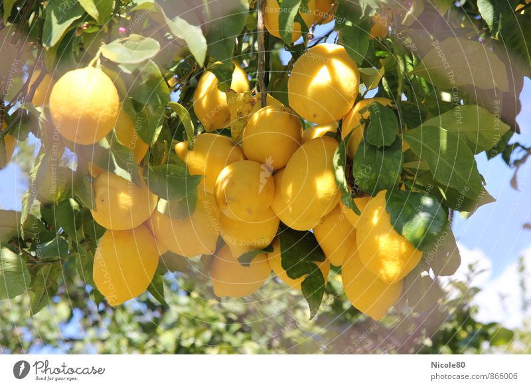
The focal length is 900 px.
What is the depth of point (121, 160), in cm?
89.4
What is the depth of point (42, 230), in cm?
104.5
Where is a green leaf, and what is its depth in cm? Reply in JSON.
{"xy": [462, 66], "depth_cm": 95.4}
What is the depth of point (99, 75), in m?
0.86
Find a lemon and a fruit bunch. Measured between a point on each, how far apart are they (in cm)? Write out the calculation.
Lemon: at (383, 243), depth ≈ 88.1 cm
Fruit bunch: at (245, 188), depth ≈ 92.8 cm
Offset across the image ≈ 14.7 cm
Depth offset = 92.8 - 88.1 = 4.7 cm
Distance = √(offset across the image² + depth offset²) = √(14.7² + 4.7²) = 15.4 cm
